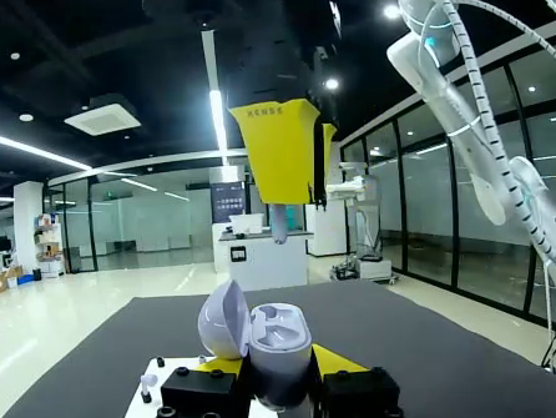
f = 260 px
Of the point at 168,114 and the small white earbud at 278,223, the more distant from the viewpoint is the point at 168,114.
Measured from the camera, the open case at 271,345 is 10 centimeters away.
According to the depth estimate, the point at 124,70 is 226 centimeters from the camera.
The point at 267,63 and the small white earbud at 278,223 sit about 7 centimeters from each other.
